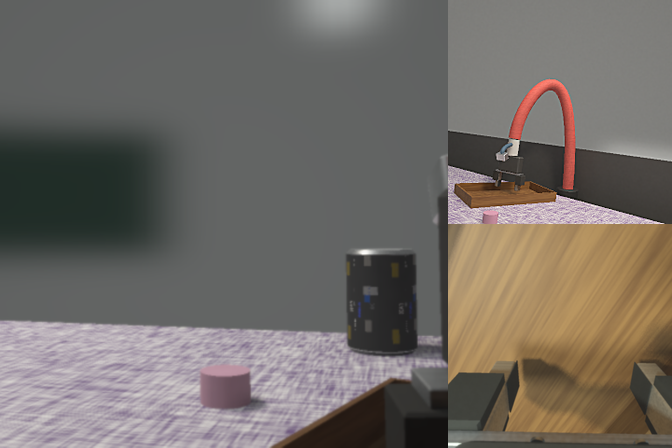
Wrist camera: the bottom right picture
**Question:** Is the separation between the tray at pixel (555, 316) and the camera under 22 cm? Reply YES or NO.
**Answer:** YES

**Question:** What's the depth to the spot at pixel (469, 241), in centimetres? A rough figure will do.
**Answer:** 12 cm

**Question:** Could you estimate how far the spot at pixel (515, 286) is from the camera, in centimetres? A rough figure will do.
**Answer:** 12 cm

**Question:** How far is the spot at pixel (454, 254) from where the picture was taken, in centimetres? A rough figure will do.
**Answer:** 12 cm

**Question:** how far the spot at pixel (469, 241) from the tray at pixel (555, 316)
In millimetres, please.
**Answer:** 70 mm

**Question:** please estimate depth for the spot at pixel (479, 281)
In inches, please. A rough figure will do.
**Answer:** 5 in

